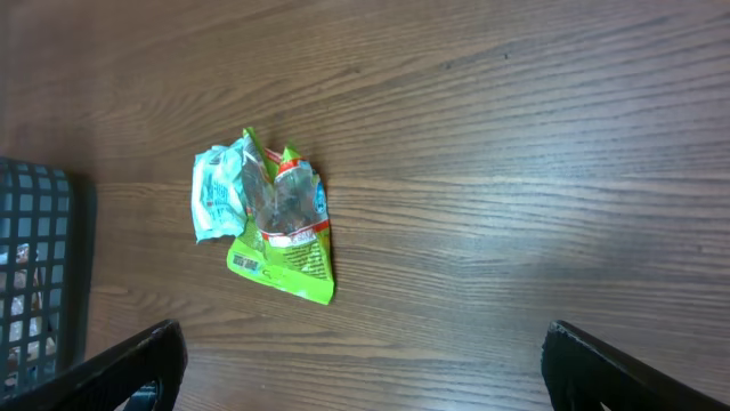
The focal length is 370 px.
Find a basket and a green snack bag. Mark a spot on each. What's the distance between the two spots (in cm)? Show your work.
Basket: pixel (47, 198), depth ≈ 53.7 cm
Green snack bag: pixel (280, 250), depth ≈ 37.9 cm
Offset in the image plane ≈ 38.2 cm
Depth offset = 53.7 - 37.9 = 15.8 cm
Distance = √(offset in the image plane² + depth offset²) = √(38.2² + 15.8²) = 41.3 cm
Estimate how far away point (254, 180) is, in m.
0.390
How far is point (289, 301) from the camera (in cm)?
42.6
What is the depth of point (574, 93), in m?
0.304
